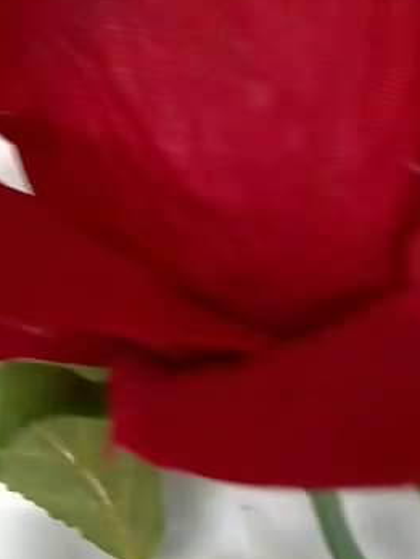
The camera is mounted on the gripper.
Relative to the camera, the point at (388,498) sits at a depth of 12.0 centimeters.
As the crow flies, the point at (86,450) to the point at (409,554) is 6.3 centimeters.
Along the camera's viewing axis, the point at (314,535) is 12.3 centimeters out.
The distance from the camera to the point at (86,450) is 11.5 centimeters.
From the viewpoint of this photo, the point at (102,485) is 11.7 centimeters away.
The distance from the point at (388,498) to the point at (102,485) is 5.3 centimeters.
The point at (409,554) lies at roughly 12.1 centimeters from the camera.
